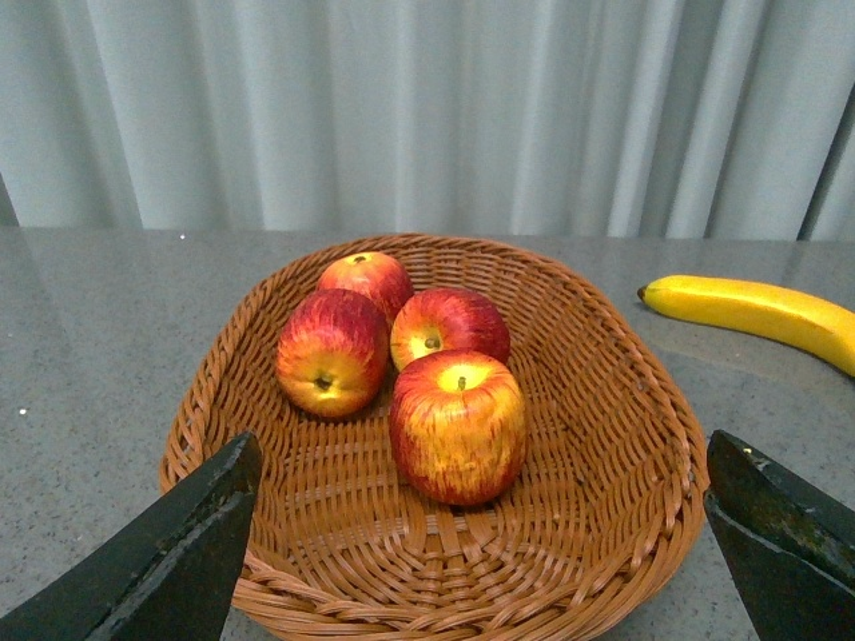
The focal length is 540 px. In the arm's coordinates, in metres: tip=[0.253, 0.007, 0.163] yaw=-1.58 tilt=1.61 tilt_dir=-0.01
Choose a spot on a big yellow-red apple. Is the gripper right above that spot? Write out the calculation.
Big yellow-red apple: at (457, 425)
Spot straight below the gripper: below the image
Gap right in the image ~ 0.006 m
Gap up in the image ~ 0.110 m
Image right, in the arm's axes = (cos(yaw), sin(yaw)) = (cos(-1.58), sin(-1.58)) = (-0.009, -1.000)
Image up, in the arm's axes = (-sin(yaw), cos(yaw)) = (1.000, -0.009)
Move = gap right * image right + gap up * image up = 0.006 * (-0.009, -1.000) + 0.110 * (1.000, -0.009) = (0.110, -0.007) m
New position = tip + move = (0.253, 0.007) + (0.110, -0.007) = (0.363, 0.000) m
Length of the move = sqrt(0.110**2 + (-0.007)**2) = 0.110 m
Lined up (within 0.02 m)? 0.110 >= 0.02, so no
